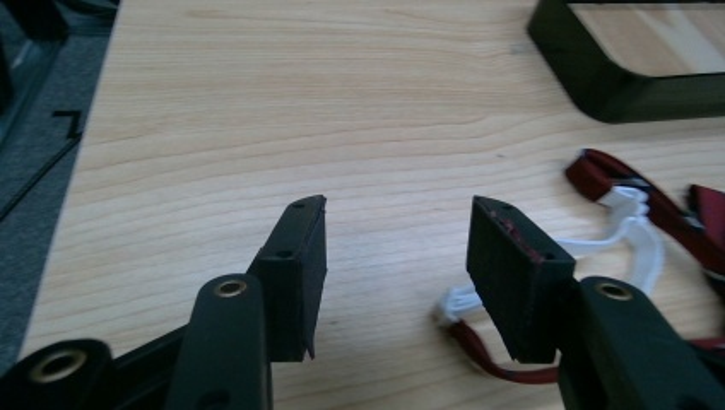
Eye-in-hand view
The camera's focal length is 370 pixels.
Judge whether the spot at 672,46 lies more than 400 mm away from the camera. No
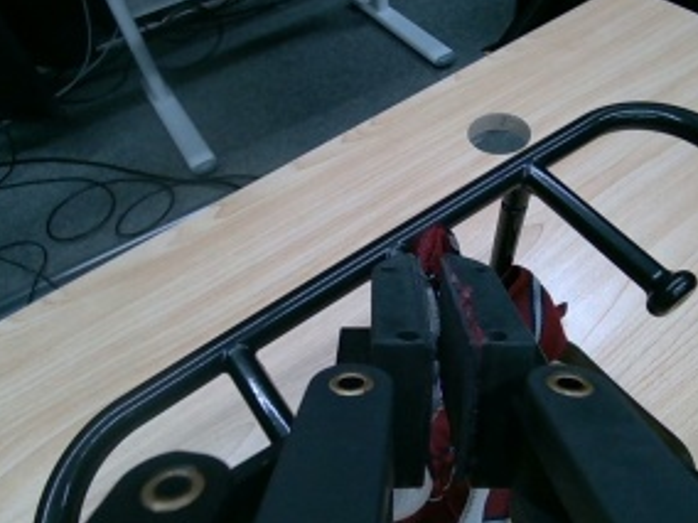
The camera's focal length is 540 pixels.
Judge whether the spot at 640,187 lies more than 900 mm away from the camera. No
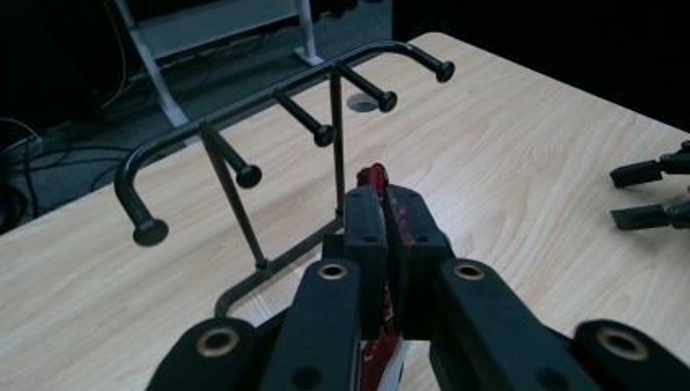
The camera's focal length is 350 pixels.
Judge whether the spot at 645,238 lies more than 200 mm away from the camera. Yes
